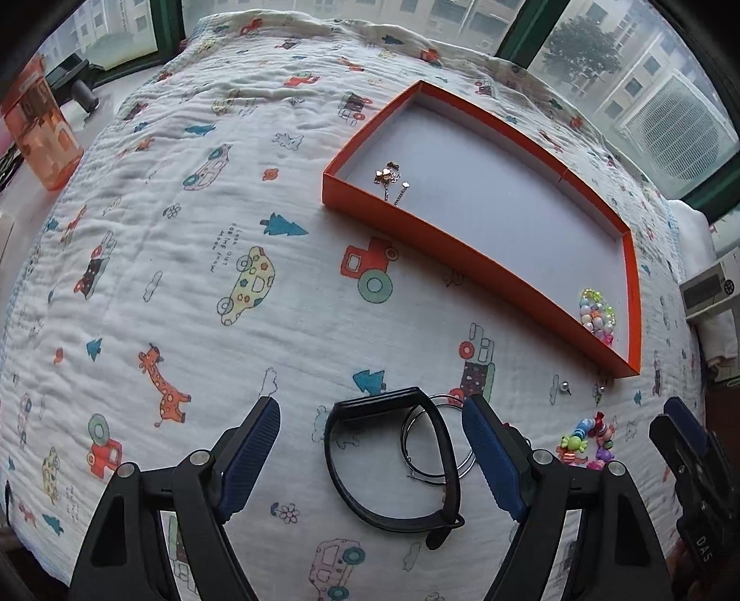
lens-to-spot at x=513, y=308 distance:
18.9 cm
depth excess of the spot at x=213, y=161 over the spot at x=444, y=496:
5.5 cm
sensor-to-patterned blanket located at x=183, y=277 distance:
15.4 cm
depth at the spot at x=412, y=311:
17.4 cm
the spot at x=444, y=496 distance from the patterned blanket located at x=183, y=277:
20.9 cm
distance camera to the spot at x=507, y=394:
16.5 cm
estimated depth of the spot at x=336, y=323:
16.2 cm
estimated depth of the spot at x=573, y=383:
17.8 cm
